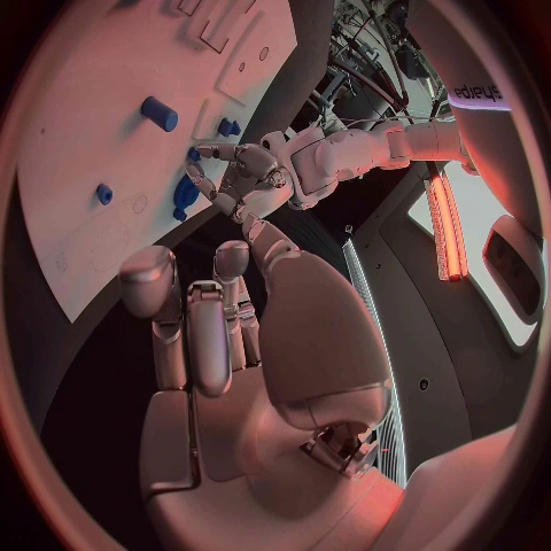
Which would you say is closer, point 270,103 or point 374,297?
point 270,103

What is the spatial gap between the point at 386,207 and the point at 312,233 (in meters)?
1.495

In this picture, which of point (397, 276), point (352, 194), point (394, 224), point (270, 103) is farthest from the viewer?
point (352, 194)

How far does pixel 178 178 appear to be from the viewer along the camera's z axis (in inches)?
8.47

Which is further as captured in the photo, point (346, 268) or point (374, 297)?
point (346, 268)

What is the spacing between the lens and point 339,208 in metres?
2.557

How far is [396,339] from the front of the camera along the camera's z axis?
121.3 cm

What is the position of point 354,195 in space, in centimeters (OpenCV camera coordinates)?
(148.3, -114.2, 243.6)

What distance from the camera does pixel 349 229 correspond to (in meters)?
2.634

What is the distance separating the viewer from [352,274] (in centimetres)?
218.8

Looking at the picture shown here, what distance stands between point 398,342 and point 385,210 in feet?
6.187

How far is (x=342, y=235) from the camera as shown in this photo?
270.6 cm

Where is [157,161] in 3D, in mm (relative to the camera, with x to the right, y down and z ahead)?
(-150, -120, 151)

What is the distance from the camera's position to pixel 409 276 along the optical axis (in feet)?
4.513

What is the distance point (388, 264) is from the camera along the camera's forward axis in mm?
1709

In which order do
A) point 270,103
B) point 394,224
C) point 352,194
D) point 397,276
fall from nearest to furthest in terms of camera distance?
1. point 270,103
2. point 397,276
3. point 394,224
4. point 352,194

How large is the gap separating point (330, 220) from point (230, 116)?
2745mm

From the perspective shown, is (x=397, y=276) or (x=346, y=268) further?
(x=346, y=268)

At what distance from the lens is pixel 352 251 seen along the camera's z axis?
96.56 inches

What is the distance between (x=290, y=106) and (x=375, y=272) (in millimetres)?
1989

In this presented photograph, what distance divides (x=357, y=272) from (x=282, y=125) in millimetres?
2071

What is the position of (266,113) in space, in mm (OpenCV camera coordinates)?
(-14, -361, 344)

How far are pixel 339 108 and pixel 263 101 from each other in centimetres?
132.3
